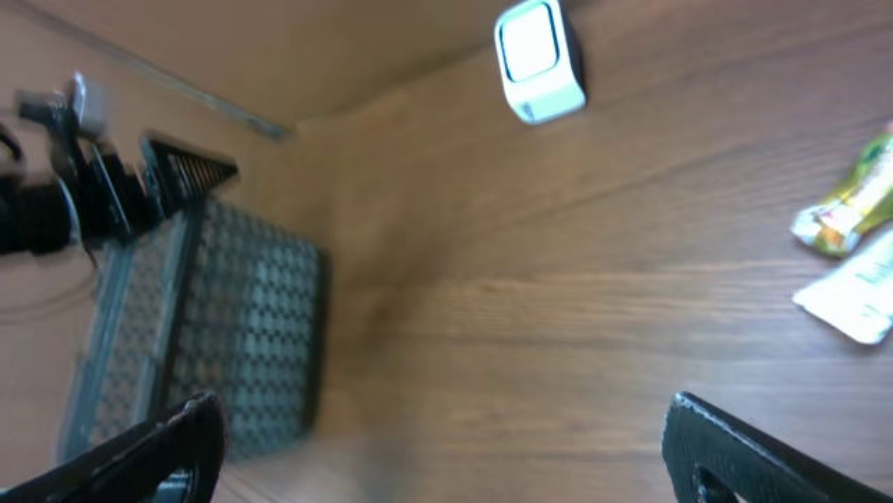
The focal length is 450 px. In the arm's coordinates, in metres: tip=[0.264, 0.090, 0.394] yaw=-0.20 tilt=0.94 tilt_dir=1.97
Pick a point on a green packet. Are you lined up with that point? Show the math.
Green packet: pixel (832, 224)
Spot straight below the gripper: (722, 399)
Gap right in the image ≈ 0.100 m
Gap up in the image ≈ 0.130 m
Image right, in the arm's axes = (cos(yaw), sin(yaw)) = (cos(-0.20), sin(-0.20)) = (0.980, -0.199)
Image up, in the arm's axes = (-sin(yaw), cos(yaw)) = (0.199, 0.980)
Move = gap right · image right + gap up · image up = 0.100 · (0.980, -0.199) + 0.130 · (0.199, 0.980) = (0.124, 0.108) m
New position = tip + move = (0.264, 0.090) + (0.124, 0.108) = (0.388, 0.198) m
Distance to move = √(0.124² + 0.108²) = 0.164 m
Lined up (within 0.02 m)? 0.164 ≥ 0.02, so no
